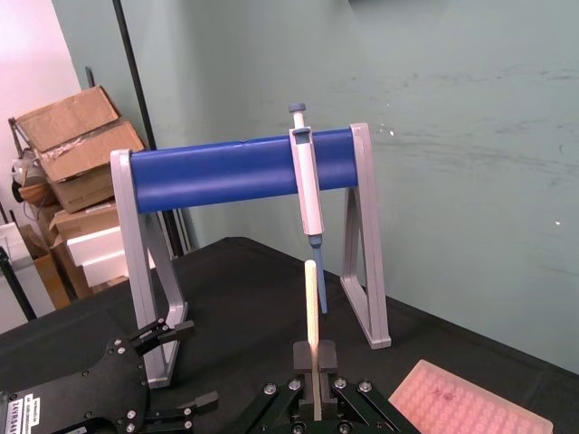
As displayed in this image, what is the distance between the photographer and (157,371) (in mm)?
421

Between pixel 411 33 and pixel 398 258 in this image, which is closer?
pixel 411 33

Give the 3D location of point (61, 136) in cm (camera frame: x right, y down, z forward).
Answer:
(-96.4, -36.1, 146.8)

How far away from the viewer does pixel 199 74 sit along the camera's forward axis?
1.214 metres

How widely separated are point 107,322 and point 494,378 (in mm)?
554

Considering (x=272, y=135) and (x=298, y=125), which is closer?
(x=298, y=125)

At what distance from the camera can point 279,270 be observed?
66.6cm

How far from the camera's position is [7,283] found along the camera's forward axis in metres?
1.004

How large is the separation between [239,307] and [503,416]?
1.249 feet

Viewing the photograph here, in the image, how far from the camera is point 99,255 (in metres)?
1.540

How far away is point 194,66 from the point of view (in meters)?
1.220

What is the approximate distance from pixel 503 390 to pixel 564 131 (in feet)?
1.352

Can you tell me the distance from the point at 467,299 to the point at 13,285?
3.638 ft

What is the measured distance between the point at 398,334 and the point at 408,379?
140 millimetres

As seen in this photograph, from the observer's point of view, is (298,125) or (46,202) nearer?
(298,125)

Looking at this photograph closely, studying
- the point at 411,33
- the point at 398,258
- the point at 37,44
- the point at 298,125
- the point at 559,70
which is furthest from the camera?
the point at 37,44

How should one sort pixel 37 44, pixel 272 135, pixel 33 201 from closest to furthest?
pixel 272 135 → pixel 33 201 → pixel 37 44

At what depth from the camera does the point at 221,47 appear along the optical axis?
3.544 feet

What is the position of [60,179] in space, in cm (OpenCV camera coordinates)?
(-96.1, -17.9, 145.8)

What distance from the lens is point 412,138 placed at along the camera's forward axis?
0.735 metres

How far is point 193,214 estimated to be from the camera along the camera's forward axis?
164.2 cm

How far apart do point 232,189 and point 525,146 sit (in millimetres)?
502

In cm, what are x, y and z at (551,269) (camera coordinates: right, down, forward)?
(46.1, 8.4, 63.0)
